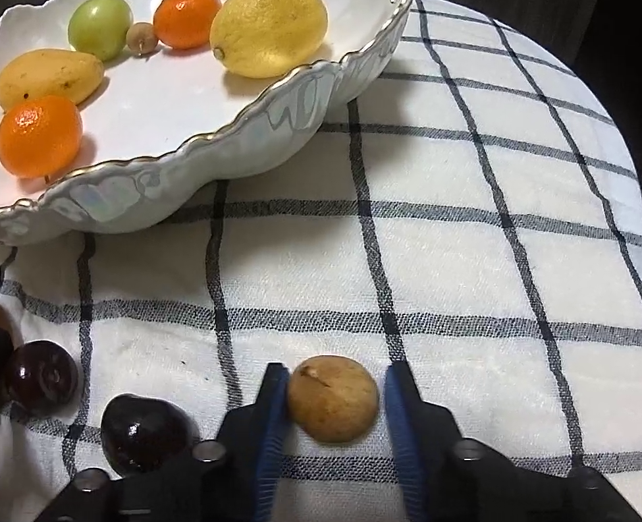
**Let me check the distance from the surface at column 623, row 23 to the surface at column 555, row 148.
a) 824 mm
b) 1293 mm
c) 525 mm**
c)

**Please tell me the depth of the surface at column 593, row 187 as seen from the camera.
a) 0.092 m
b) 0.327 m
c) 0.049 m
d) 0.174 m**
d)

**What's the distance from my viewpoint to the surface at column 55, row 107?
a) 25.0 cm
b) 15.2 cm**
b)

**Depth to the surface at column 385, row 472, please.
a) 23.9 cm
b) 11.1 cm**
b)

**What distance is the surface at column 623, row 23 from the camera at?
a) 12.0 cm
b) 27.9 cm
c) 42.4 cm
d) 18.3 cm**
c)

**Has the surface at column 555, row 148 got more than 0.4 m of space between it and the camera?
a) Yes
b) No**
b)

